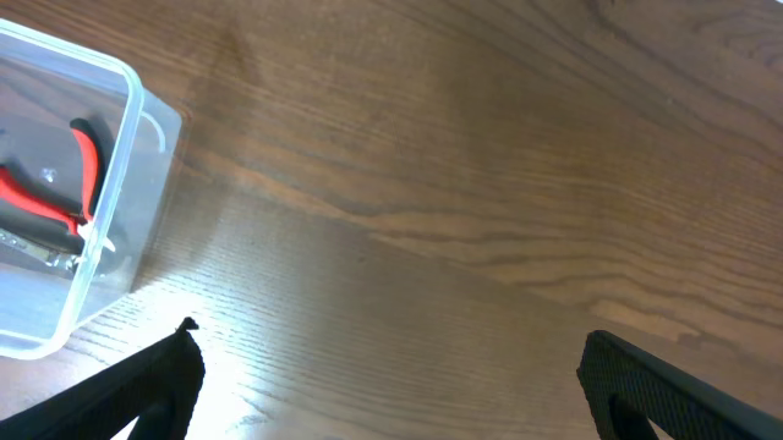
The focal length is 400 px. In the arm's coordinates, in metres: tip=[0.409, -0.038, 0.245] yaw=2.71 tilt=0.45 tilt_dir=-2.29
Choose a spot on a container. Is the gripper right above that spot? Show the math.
Container: at (66, 83)
Where the gripper would land: (349, 257)
Error right in the image ≈ -0.227 m
Error up in the image ≈ 0.140 m
Image right, in the arm's axes = (cos(yaw), sin(yaw)) = (cos(2.71), sin(2.71)) = (-0.908, 0.418)
Image up, in the arm's axes = (-sin(yaw), cos(yaw)) = (-0.418, -0.908)
Move = error right · image right + error up · image up = -0.227 · (-0.908, 0.418) + 0.140 · (-0.418, -0.908) = (0.148, -0.222) m
New position = tip + move = (0.409, -0.038) + (0.148, -0.222) = (0.557, -0.260) m
Length of the move = √(0.148² + (-0.222)²) = 0.267 m
Lined up (within 0.02 m)? 0.267 ≥ 0.02, so no
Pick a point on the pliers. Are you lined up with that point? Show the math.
Pliers: at (80, 221)
Where the gripper would land: (349, 257)
Error right in the image ≈ -0.214 m
Error up in the image ≈ 0.029 m
Image right, in the arm's axes = (cos(yaw), sin(yaw)) = (cos(2.71), sin(2.71)) = (-0.908, 0.418)
Image up, in the arm's axes = (-sin(yaw), cos(yaw)) = (-0.418, -0.908)
Move = error right · image right + error up · image up = -0.214 · (-0.908, 0.418) + 0.029 · (-0.418, -0.908) = (0.182, -0.116) m
New position = tip + move = (0.409, -0.038) + (0.182, -0.116) = (0.591, -0.154) m
Length of the move = √(0.182² + (-0.116)²) = 0.216 m
Lined up (within 0.02 m)? 0.216 ≥ 0.02, so no
